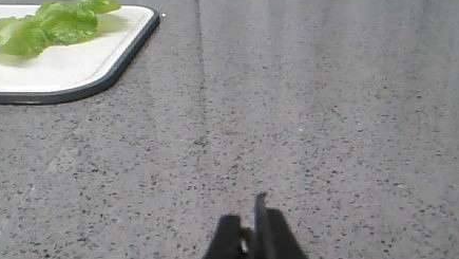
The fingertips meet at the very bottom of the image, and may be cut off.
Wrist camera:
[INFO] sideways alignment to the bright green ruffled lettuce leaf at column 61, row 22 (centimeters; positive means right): -17
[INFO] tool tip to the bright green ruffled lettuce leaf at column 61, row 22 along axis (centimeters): 38
